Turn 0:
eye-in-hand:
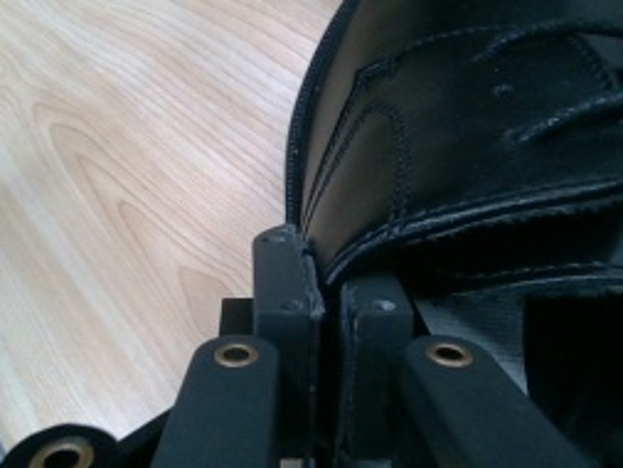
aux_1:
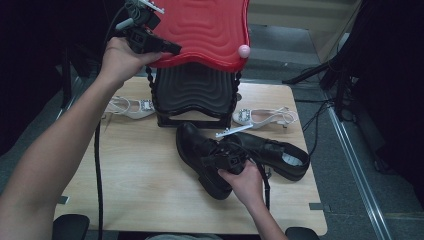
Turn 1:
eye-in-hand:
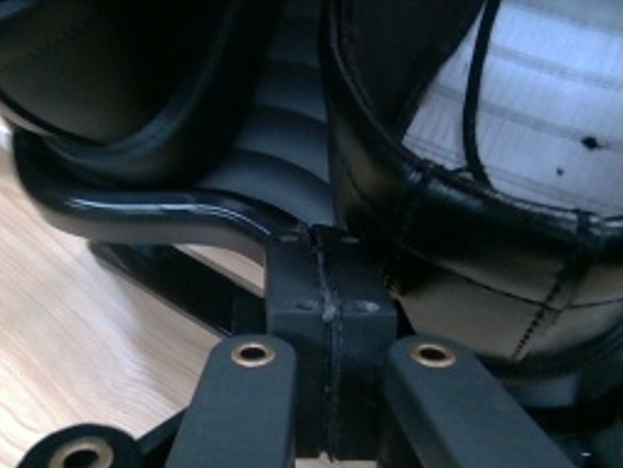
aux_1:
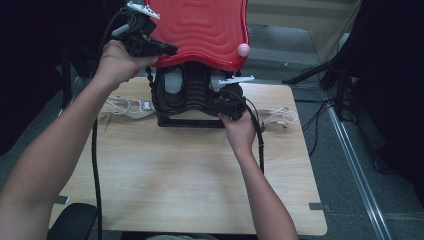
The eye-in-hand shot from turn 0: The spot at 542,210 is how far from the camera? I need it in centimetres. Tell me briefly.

Roughly 8.3 cm.

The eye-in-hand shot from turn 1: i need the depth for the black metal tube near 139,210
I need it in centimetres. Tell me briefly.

That's 19.6 cm.

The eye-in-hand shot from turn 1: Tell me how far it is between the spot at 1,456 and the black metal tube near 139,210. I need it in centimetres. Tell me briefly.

It's about 16.2 cm.

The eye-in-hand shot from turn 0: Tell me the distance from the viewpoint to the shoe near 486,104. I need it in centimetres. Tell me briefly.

Approximately 9.7 cm.

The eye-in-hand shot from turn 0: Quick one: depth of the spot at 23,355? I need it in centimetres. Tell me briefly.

Roughly 26.7 cm from the viewpoint.

